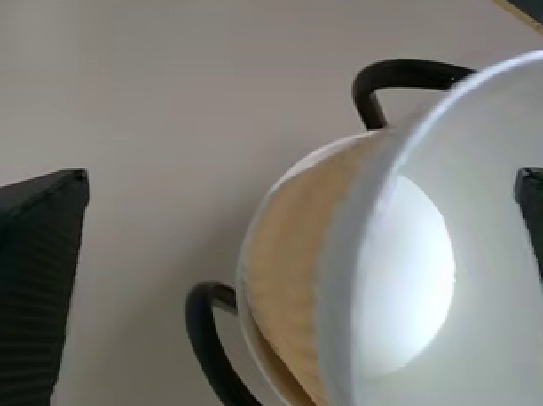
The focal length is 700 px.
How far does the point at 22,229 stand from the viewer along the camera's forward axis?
0.07m

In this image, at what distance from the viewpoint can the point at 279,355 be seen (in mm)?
169

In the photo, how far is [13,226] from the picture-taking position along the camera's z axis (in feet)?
0.24

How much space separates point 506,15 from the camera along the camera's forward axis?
0.859 ft

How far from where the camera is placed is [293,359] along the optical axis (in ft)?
0.52
